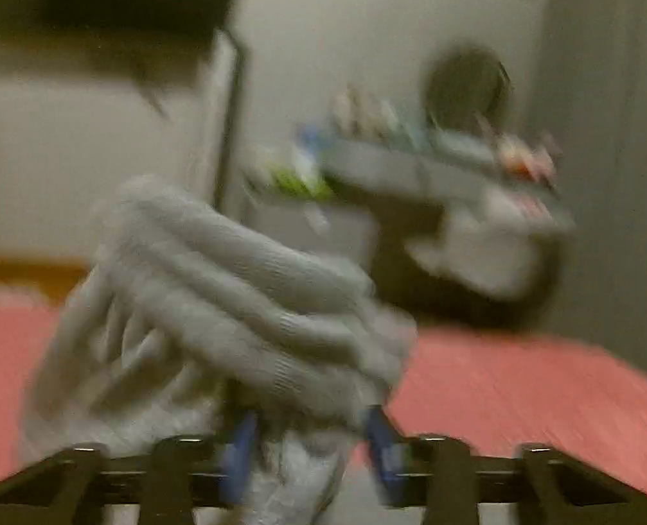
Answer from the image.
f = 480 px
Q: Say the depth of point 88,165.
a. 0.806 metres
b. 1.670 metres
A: b
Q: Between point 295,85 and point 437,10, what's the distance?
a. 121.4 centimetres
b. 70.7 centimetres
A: b
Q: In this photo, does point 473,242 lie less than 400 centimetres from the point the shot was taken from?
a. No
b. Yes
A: b
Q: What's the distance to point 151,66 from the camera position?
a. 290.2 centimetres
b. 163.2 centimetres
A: b
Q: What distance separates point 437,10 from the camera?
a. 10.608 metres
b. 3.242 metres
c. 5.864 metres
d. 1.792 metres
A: d
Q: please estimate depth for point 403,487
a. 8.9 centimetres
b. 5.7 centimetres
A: a
